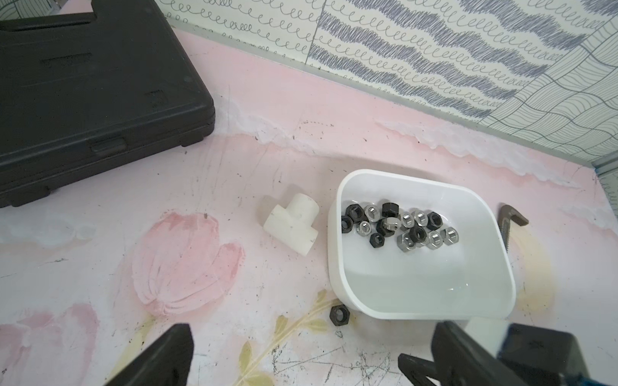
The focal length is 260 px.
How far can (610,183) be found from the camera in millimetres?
617

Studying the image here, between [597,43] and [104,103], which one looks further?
[597,43]

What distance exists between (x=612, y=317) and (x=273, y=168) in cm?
64.2

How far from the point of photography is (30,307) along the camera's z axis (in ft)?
0.778

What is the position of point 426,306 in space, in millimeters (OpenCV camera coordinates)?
(157, 142, 340)

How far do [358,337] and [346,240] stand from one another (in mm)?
112

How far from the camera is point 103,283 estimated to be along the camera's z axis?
0.847 feet

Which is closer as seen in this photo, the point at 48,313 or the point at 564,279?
the point at 48,313

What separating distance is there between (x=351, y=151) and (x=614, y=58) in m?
0.484

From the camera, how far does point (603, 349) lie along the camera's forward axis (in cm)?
40.9

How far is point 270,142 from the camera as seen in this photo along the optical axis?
0.383 m

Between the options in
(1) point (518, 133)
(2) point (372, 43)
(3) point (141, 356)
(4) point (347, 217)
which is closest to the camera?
(3) point (141, 356)

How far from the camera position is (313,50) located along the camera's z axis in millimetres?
466

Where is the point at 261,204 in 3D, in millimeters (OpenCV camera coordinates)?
(-62, 14, 337)

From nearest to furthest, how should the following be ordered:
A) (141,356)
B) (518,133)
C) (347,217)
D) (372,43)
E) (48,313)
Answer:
(141,356) → (48,313) → (347,217) → (372,43) → (518,133)

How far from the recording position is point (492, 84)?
0.494 metres

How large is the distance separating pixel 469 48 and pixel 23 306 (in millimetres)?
665

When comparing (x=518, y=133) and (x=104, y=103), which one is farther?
(x=518, y=133)

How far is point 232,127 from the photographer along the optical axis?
37.6cm

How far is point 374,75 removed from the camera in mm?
494

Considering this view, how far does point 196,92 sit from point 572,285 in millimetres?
683

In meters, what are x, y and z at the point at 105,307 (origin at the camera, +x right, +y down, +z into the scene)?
(-0.196, 0.103, 0.251)

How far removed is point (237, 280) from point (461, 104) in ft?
1.778
